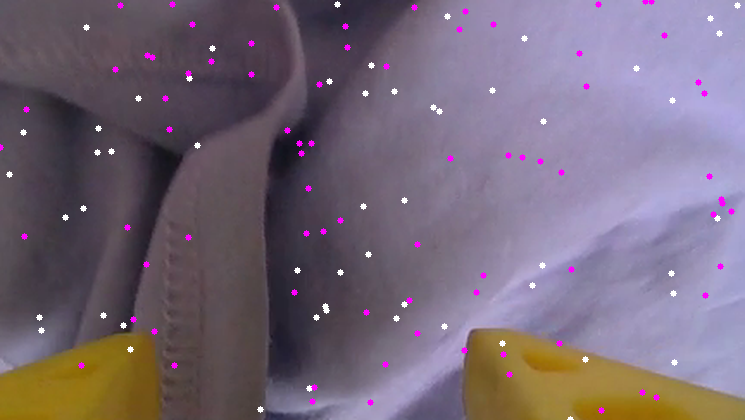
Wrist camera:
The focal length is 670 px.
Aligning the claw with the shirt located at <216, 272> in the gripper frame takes 1.5 cm left and 0.0 cm up.
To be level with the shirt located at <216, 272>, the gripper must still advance 1.9 cm.
